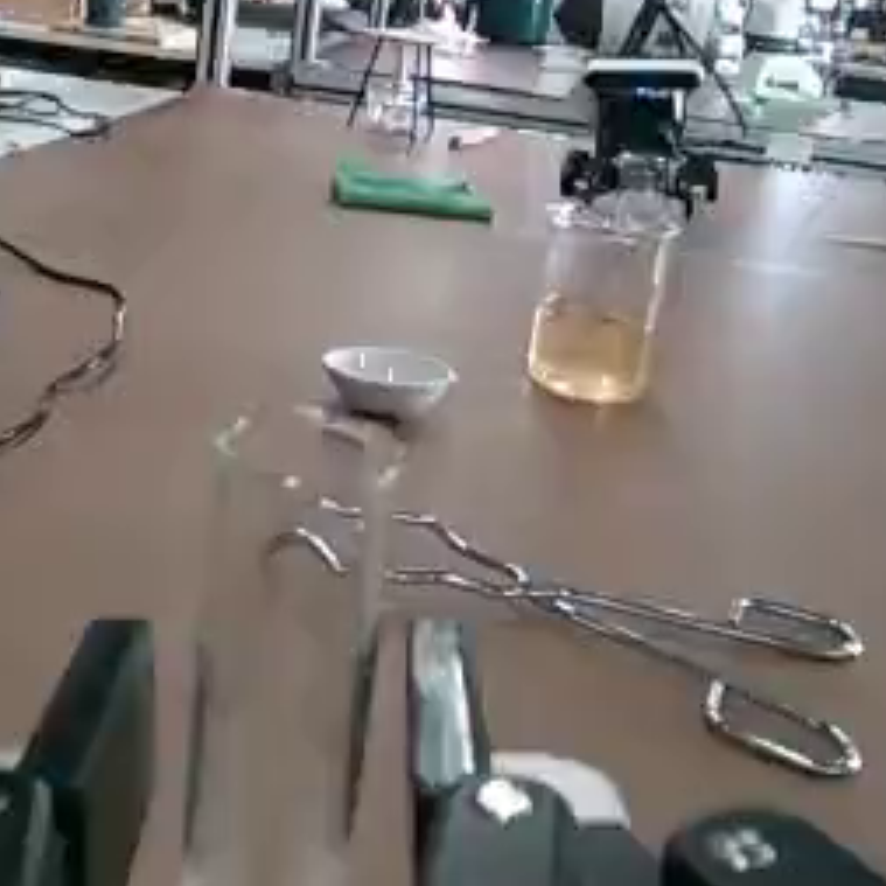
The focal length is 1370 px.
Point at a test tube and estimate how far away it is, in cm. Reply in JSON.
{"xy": [292, 576], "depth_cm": 13.5}
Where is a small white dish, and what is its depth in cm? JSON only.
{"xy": [386, 383], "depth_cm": 66.7}
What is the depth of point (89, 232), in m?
1.006
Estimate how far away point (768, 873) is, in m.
0.098
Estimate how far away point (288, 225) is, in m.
1.124
